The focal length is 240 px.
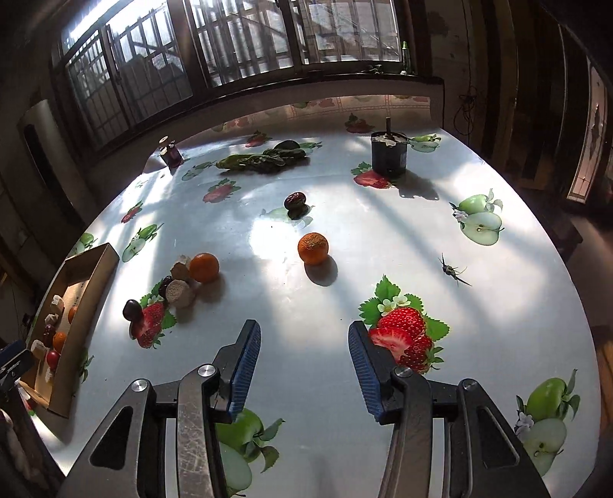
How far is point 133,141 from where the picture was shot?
117.0cm

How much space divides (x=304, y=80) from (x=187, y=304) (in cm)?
120.4

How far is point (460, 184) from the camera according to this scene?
28.2 cm

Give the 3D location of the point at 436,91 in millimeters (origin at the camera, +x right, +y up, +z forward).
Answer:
(710, 922, 846)

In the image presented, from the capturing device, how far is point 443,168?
1.064 feet

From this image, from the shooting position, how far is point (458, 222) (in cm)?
24.3

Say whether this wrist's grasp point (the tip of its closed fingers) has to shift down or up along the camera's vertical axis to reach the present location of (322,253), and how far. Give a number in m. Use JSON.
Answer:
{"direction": "up", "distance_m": 0.048}

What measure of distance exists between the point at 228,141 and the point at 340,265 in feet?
1.886

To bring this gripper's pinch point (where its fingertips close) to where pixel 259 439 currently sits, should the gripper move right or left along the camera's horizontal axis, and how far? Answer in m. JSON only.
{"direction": "left", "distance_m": 0.033}

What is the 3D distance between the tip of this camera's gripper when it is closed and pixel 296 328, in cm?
7.0

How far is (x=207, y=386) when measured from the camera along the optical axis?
67 mm

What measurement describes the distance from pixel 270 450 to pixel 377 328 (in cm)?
12.9

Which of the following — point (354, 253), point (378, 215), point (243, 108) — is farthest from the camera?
point (243, 108)

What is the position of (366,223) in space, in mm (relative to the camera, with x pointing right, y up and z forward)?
(76, 48, 268)

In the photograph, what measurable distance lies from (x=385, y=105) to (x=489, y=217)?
1.382 feet

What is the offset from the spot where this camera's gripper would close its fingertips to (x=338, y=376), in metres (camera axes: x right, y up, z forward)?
(0.026, -0.048, 0.033)

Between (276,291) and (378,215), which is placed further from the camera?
(378,215)

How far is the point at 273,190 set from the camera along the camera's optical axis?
1.171ft

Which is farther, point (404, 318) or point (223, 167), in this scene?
point (223, 167)

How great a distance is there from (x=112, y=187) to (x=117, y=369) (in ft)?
6.634

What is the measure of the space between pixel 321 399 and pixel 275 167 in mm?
377

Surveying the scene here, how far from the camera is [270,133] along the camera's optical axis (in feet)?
1.844

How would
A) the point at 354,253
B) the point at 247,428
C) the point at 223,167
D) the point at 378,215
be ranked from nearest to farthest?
the point at 247,428
the point at 354,253
the point at 378,215
the point at 223,167

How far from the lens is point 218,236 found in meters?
0.302

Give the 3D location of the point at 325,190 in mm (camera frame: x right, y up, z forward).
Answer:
(33, 109, 332)

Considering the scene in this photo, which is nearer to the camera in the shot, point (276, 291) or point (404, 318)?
point (404, 318)

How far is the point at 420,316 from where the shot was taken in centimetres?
18.0
